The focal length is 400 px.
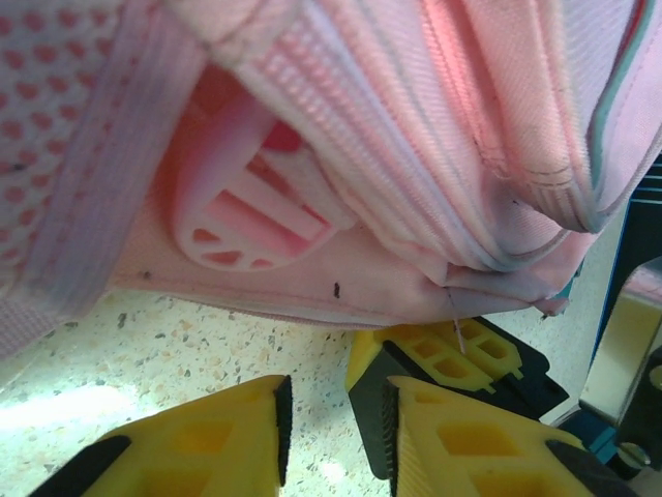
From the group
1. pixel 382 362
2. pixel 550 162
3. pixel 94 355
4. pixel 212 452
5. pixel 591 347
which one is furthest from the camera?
pixel 591 347

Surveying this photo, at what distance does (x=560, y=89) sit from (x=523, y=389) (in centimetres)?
10.2

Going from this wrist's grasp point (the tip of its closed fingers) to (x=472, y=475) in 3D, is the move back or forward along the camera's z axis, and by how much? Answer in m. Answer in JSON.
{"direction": "back", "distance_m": 0.037}

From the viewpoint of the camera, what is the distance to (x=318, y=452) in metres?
0.18

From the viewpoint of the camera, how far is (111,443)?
2.43 inches

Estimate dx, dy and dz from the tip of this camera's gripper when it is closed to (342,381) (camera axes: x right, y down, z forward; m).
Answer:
(0.004, 0.027, 0.092)

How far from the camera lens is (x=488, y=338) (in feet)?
0.51

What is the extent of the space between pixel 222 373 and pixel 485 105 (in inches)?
4.51

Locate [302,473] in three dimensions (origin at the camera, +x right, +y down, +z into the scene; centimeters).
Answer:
(-1.3, 10.0, 17.8)

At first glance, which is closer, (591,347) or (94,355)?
(94,355)

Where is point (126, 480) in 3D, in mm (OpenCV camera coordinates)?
(-28, 31, 54)

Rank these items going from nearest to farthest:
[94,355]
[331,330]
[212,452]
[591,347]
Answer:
[212,452], [94,355], [331,330], [591,347]

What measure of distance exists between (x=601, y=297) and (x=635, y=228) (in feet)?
0.47

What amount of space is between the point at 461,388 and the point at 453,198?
7.1 cm

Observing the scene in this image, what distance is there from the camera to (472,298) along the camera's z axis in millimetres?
128

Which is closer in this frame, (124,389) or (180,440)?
(180,440)

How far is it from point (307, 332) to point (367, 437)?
1.88 inches

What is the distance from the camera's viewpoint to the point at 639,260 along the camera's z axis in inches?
23.76

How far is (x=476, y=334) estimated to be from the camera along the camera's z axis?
15.9 centimetres

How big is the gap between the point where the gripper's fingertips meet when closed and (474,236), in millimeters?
51

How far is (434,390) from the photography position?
0.08 m

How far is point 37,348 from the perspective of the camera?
9.8 centimetres

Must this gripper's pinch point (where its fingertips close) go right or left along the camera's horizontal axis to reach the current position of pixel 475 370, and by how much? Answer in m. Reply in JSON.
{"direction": "right", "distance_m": 0.049}

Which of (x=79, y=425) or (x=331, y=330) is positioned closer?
(x=79, y=425)

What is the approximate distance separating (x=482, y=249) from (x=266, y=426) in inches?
2.73

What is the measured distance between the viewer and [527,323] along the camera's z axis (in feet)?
1.15

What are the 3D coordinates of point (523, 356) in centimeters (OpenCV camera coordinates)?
(7.2, 4.1, 15.0)
